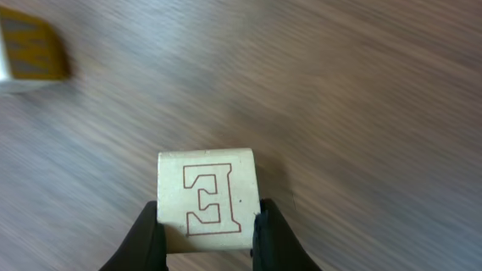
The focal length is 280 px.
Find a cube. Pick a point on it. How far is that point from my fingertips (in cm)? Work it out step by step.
Where the fingertips would meet: pixel (209, 216), depth ≈ 9.5 cm
Cube: pixel (207, 208), depth ≈ 8.8 cm
Forward = object depth - fingertip depth = 8.8 - 9.5 = -0.7 cm
Right of the fingertips ≈ 0.0 cm
Down from the fingertips ≈ -0.5 cm
Total distance = sqrt(forward^2 + right^2 + down^2) = sqrt((-0.7)^2 + 0.0^2 + (-0.5)^2) = 0.9 cm
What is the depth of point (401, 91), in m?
0.10
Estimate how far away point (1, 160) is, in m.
0.14
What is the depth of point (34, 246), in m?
0.14
